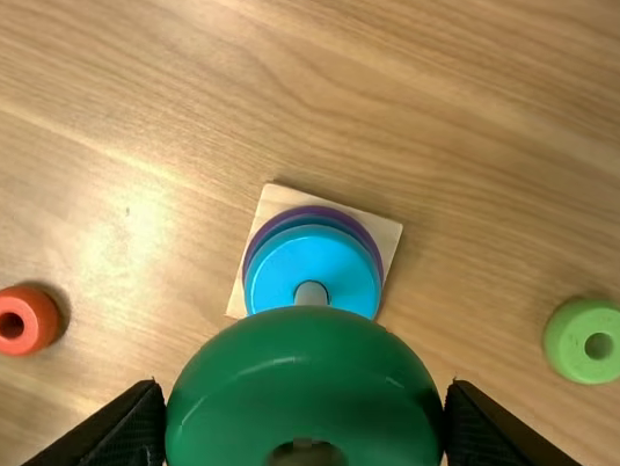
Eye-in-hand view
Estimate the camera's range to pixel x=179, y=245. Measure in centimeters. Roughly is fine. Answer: 28 cm from the camera.
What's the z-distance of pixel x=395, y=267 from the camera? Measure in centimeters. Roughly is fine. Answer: Approximately 28 cm.
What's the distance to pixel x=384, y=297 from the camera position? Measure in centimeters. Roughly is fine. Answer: Around 29 cm.
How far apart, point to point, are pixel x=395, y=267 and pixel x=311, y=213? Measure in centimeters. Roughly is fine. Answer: Somewhere around 8 cm.
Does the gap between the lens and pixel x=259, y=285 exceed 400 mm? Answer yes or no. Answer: No.
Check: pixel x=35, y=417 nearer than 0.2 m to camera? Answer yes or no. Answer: No.
